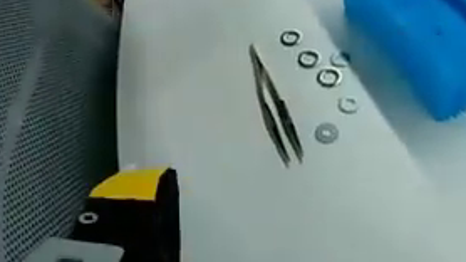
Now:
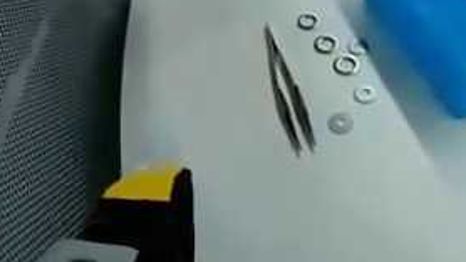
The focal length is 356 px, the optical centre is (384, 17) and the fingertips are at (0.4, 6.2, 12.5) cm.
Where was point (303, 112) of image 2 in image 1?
[290, 124]
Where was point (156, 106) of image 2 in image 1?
[151, 133]
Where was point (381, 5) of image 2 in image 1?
[360, 18]
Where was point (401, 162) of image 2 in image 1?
[388, 166]
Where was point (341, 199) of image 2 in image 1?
[330, 205]
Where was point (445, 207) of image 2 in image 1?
[432, 207]
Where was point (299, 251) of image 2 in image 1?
[291, 256]
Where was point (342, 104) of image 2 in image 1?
[328, 115]
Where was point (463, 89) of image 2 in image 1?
[444, 93]
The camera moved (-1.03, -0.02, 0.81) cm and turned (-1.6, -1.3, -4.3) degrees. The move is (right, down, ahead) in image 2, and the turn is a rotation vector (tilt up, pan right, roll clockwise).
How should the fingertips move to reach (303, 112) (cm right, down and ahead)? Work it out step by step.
Same point in image 1: (290, 124)
Lens distortion: too large to triangulate
Depth: about 23.0 cm
Right of the camera: about -5.4 cm
Down from the camera: about 6.4 cm
From the fingertips = (right, down, depth) - fingertips = (-5.4, 6.4, 23.0) - (0.4, 6.2, 12.5) = (-5.8, 0.2, 10.5) cm
Between the fingers? no
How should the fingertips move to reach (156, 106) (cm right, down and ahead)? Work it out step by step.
Same point in image 1: (151, 133)
Lens distortion: too large to triangulate
Depth: about 21.5 cm
Right of the camera: about -16.6 cm
Down from the camera: about 6.5 cm
From the fingertips = (right, down, depth) - fingertips = (-16.6, 6.5, 21.5) - (0.4, 6.2, 12.5) = (-17.0, 0.3, 9.0) cm
Between the fingers? no
